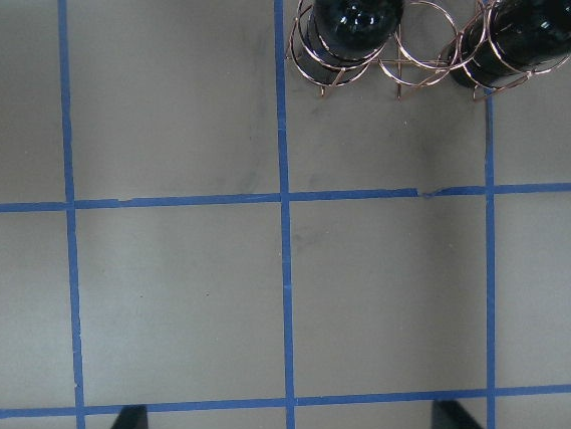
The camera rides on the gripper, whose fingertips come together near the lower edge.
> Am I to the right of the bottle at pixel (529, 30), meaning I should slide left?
nope
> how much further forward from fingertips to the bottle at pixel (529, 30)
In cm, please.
Approx. 24 cm.
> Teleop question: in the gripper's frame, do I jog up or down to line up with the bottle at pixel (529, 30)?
Up.
